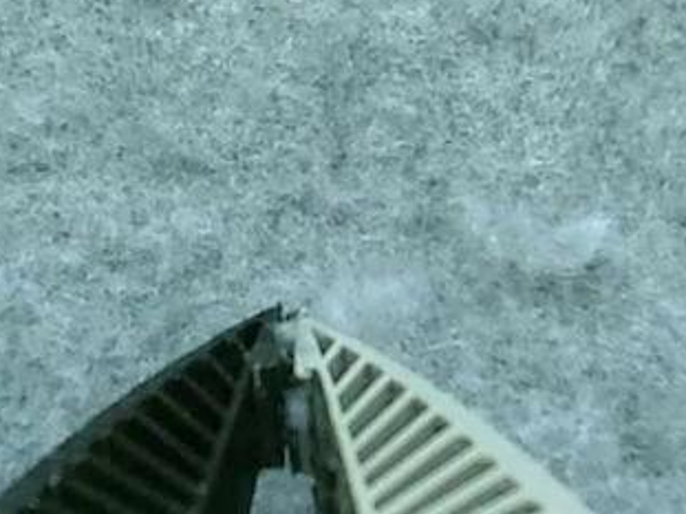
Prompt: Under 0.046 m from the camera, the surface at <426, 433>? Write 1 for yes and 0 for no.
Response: 0

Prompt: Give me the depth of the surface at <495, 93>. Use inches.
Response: approx. 7.4 in

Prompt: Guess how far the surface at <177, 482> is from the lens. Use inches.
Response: approx. 4.2 in

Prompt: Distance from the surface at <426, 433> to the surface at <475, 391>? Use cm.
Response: approx. 7.4 cm

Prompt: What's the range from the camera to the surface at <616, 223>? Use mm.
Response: approx. 186 mm

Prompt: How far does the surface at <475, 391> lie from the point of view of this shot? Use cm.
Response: approx. 18.4 cm

